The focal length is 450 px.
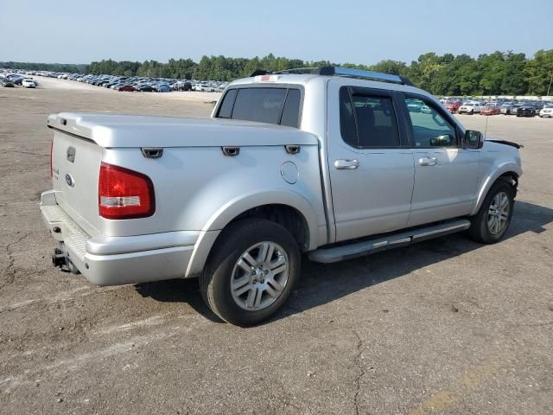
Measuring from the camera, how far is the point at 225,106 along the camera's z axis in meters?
4.91

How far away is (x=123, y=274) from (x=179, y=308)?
96 cm

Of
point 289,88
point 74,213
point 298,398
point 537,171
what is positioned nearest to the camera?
point 298,398

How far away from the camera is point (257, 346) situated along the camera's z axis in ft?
10.3

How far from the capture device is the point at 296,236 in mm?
3699

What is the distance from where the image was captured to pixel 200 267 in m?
3.04

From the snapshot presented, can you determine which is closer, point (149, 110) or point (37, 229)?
point (37, 229)

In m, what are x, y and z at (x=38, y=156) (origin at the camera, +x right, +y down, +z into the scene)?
(-5.59, -1.19, 10.50)

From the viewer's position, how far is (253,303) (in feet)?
11.0

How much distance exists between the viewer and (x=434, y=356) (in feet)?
10.2

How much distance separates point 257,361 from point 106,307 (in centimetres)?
140

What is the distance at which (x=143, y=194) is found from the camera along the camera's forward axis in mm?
2713

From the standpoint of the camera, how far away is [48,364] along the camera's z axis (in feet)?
9.32

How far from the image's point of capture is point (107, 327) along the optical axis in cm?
330

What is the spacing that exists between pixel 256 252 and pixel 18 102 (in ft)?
115

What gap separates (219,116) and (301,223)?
77.5 inches

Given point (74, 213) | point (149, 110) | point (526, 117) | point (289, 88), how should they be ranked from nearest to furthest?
point (74, 213), point (289, 88), point (149, 110), point (526, 117)

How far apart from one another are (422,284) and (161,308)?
2.43 m

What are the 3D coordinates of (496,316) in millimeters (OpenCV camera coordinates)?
(1824, 907, 3709)

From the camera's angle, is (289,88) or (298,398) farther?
(289,88)

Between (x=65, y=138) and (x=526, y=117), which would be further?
(x=526, y=117)

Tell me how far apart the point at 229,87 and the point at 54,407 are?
3555 millimetres

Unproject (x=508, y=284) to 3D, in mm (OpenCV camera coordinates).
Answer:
(2268, 756, 4371)
